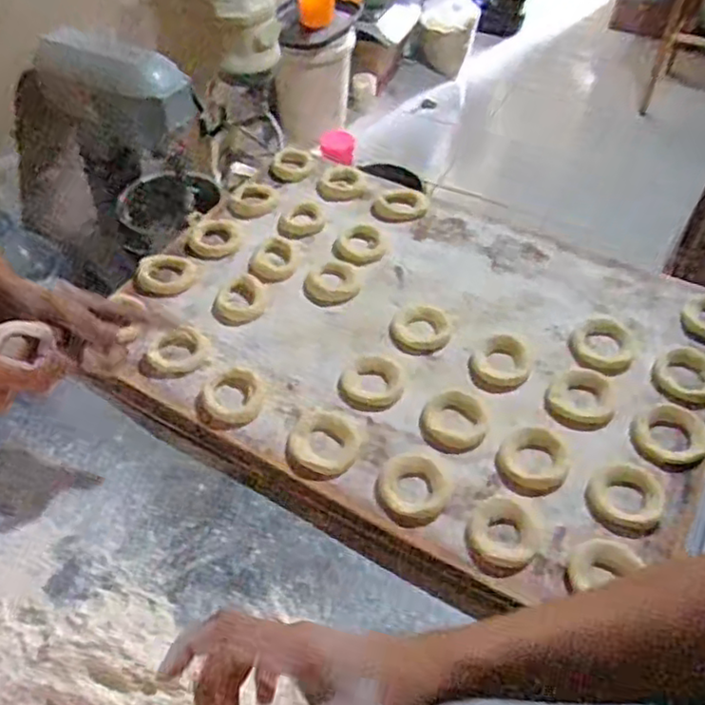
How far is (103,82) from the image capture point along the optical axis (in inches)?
63.40

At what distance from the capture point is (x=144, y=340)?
0.673 m

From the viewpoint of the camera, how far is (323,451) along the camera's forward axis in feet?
1.983

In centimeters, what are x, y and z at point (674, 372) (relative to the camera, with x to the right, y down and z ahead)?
(30.6, 2.1, 66.9)

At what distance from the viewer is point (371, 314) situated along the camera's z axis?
2.350 feet

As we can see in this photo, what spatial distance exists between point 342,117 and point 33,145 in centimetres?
135.8

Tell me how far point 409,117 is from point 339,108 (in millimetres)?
290

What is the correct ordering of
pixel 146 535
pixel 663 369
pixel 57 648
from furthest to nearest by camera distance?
pixel 663 369, pixel 146 535, pixel 57 648

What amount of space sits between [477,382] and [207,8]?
4.735ft

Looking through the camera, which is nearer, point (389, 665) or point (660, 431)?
point (389, 665)

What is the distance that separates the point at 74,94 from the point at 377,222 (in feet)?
3.983

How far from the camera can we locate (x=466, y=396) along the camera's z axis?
0.651 metres

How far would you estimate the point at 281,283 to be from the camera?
0.749 meters

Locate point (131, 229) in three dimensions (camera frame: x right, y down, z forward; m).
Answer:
(-0.644, -0.356, 1.931)

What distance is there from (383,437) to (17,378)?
12.43 inches

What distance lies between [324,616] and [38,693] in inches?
8.82

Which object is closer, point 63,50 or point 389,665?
point 389,665

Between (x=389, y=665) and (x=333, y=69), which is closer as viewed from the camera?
(x=389, y=665)

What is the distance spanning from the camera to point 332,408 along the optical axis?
64.1 centimetres

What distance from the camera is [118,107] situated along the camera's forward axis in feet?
5.432

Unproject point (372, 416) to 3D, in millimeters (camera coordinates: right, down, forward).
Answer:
(18, 62, 637)

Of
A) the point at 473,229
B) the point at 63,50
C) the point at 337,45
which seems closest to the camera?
the point at 473,229

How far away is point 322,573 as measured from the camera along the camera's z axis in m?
0.556
